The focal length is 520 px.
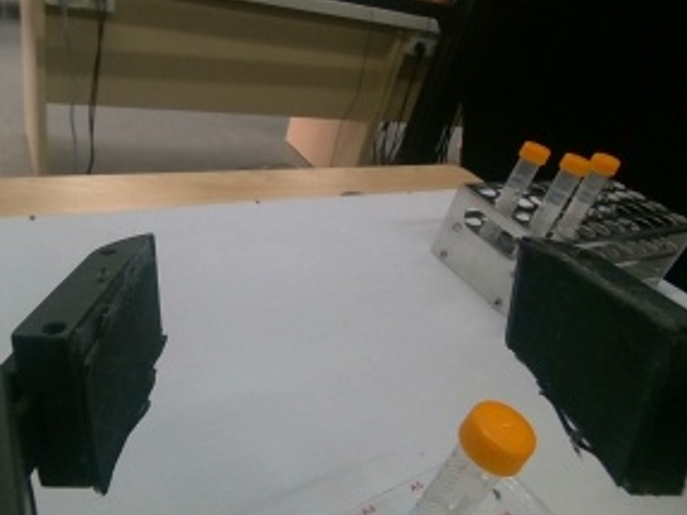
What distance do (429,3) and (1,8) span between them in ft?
10.26

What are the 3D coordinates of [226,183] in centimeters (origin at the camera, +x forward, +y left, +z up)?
(55.6, 12.8, 8.1)

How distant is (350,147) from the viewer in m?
2.01

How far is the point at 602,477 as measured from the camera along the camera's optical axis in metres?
0.34

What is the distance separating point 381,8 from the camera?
1457mm

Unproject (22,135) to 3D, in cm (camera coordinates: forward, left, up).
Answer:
(185.7, 122.7, 47.0)

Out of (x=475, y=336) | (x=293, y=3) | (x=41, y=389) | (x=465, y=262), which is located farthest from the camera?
(x=293, y=3)

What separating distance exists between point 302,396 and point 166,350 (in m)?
0.09

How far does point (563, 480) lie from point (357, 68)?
64.64 inches

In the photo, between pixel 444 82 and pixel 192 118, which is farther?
pixel 192 118

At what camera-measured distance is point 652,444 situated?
7.7 cm

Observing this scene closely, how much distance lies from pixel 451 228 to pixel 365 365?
18.6 centimetres

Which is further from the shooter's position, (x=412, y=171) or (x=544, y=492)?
(x=412, y=171)

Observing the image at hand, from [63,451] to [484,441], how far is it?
129mm

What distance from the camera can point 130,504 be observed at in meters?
0.23

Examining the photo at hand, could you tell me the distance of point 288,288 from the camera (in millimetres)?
401

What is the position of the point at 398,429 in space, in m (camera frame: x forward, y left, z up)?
(0.317, -0.032, -0.104)

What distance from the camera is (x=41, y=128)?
1.42 meters

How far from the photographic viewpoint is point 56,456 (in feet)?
0.21

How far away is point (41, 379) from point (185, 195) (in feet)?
1.55

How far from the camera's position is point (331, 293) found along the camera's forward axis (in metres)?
0.41

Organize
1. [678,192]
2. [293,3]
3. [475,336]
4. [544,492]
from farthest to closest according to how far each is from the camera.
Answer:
[293,3]
[678,192]
[475,336]
[544,492]

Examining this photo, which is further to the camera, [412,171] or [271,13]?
[271,13]
